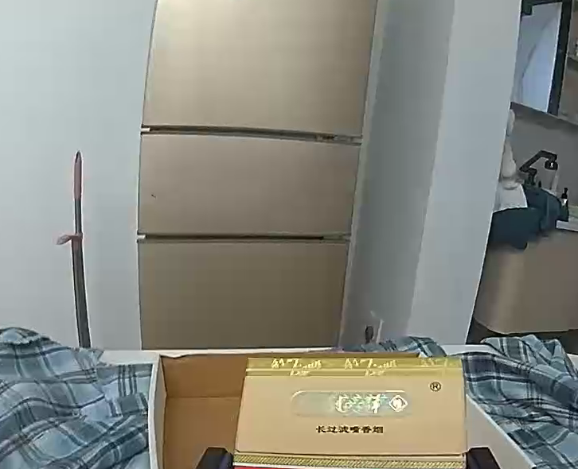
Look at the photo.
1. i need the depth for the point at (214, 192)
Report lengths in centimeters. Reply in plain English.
Along the camera's viewing axis, the point at (214, 192) is 111.9 cm out.
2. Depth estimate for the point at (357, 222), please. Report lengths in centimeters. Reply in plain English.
From the lens, the point at (357, 222) is about 180.3 cm away.
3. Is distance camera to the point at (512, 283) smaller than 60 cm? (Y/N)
N
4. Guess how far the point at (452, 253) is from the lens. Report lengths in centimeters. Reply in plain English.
The distance between the lens and the point at (452, 253) is 140.6 cm.
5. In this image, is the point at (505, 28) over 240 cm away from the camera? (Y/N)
N
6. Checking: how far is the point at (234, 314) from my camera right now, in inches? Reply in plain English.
Seen from the camera, the point at (234, 314) lies at a depth of 46.8 in.
